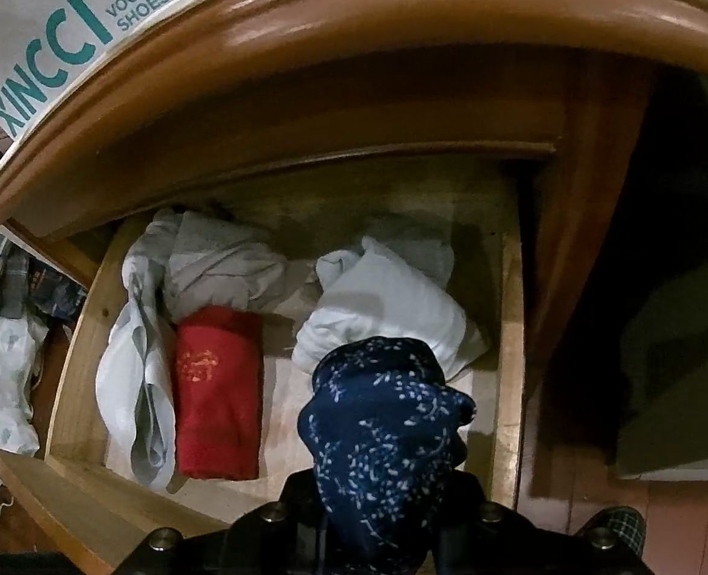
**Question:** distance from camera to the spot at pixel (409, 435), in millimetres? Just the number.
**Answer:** 78

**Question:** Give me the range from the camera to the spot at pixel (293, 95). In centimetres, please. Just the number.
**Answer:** 11.7

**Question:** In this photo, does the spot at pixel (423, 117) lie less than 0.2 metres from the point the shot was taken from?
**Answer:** Yes.

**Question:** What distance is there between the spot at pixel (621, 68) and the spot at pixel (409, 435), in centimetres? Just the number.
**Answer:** 11.8

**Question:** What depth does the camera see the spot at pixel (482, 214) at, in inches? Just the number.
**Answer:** 10.7

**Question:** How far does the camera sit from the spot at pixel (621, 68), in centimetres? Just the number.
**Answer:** 7.4

